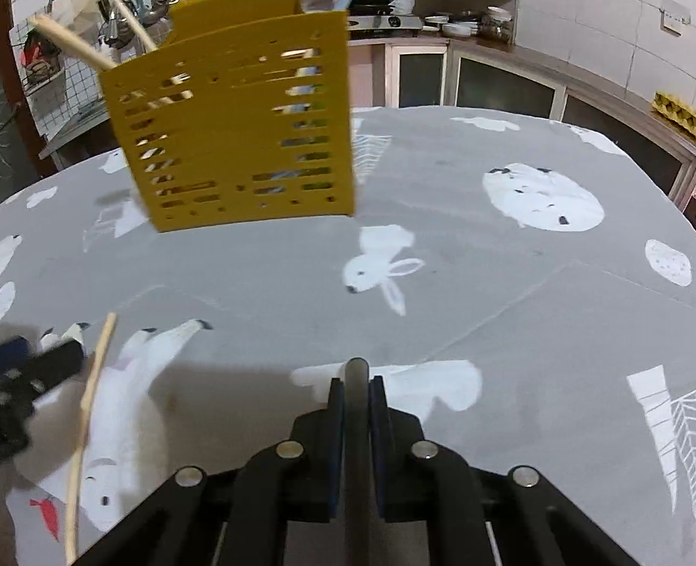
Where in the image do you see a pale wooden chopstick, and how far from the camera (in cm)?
[91,393], 12.9 cm

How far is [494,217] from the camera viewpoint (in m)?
0.202

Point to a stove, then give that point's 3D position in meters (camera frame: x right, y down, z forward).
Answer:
(385, 22), at (0.135, -0.991, 0.959)

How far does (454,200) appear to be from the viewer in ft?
0.705

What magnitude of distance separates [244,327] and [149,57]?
16.1 cm

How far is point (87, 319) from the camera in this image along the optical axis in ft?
0.537

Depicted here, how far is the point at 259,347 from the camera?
0.147 m

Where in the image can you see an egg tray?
(682,118)

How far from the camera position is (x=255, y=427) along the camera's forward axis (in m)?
0.122

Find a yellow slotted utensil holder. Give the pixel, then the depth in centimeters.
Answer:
(235, 130), 16.8 centimeters

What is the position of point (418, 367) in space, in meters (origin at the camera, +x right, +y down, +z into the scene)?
(0.030, 0.036, 0.137)

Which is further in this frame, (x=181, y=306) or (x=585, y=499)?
(x=181, y=306)

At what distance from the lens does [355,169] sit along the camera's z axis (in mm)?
247

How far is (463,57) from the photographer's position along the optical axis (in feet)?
3.424

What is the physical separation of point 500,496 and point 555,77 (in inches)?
47.48

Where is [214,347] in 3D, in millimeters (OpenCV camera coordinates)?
(-64, 30, 148)

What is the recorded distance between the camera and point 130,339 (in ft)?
0.500

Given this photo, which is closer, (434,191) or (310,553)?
(310,553)

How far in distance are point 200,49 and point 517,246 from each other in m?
0.215

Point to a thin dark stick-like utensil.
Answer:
[355, 421]

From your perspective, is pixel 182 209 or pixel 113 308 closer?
pixel 113 308

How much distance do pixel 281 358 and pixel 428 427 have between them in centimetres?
7.0
